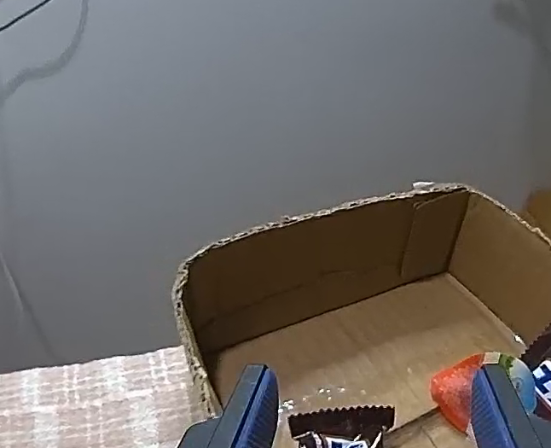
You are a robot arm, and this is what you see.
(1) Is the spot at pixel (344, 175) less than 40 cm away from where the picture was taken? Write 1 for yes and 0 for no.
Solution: 0
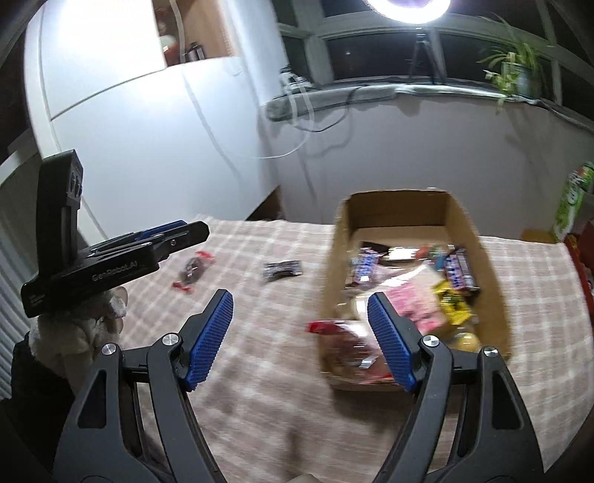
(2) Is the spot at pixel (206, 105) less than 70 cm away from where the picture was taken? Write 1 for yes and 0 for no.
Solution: 1
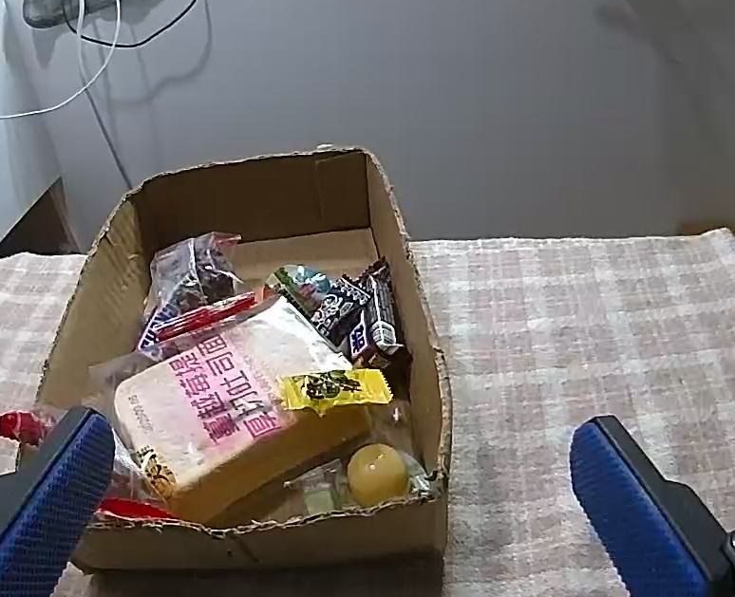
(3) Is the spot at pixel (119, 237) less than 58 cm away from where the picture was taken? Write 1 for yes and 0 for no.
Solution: 1
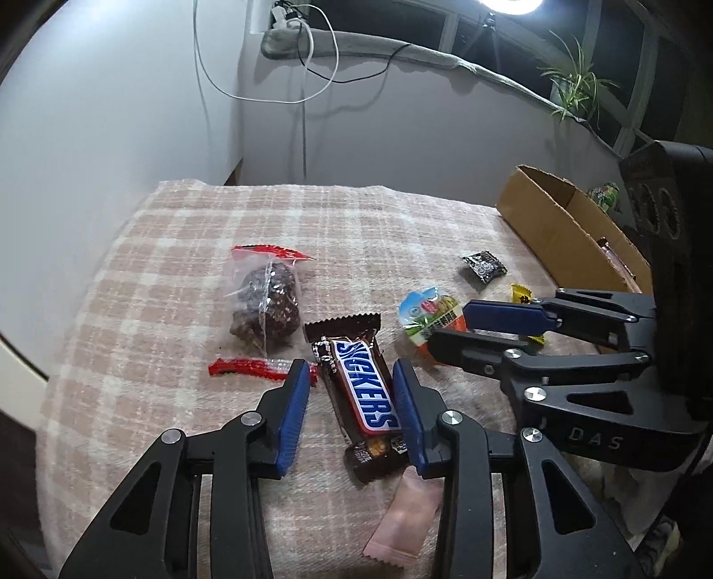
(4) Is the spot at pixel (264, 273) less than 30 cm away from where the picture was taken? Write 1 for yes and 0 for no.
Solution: 1
